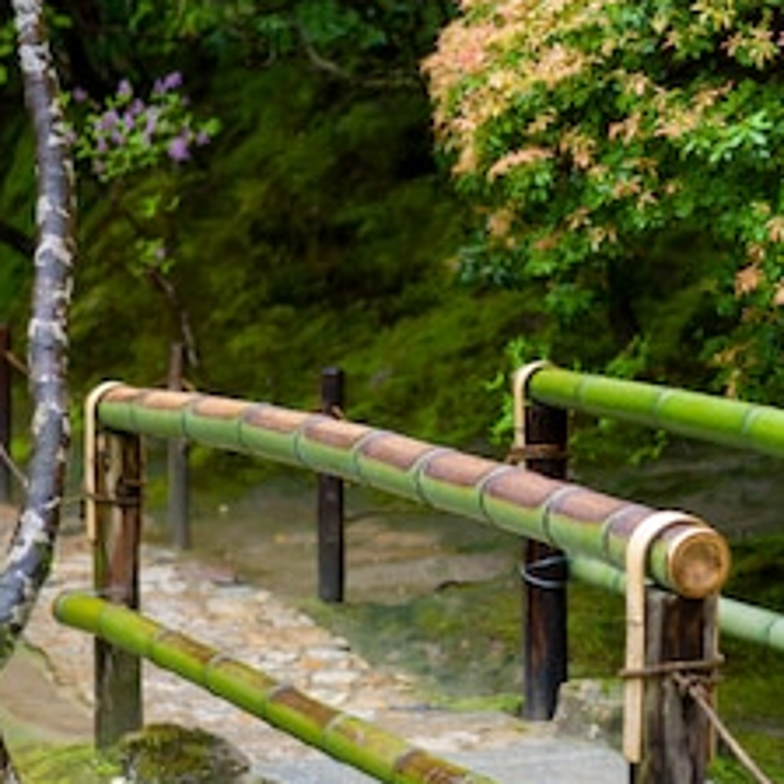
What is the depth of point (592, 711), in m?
6.91
